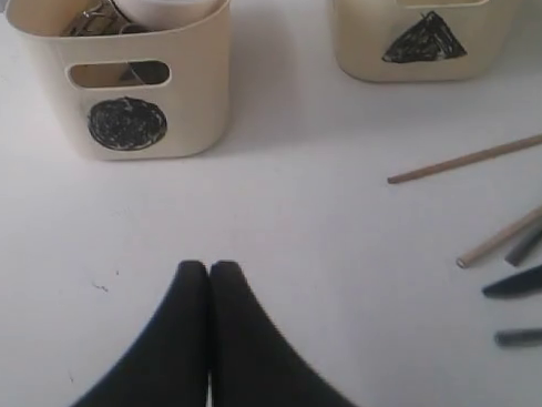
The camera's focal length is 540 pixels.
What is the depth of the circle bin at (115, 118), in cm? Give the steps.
Physical size: about 15.8 cm
Edge pixels: (20, 36), (229, 36)
Size in pixels = 229 - 20 = 209 px
Distance = focal length * physical size / size in pixels = 540 * 15.8 / 209 = 40.8 cm
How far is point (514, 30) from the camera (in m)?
0.60
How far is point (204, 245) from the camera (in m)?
0.43
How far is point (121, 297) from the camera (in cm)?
39.9
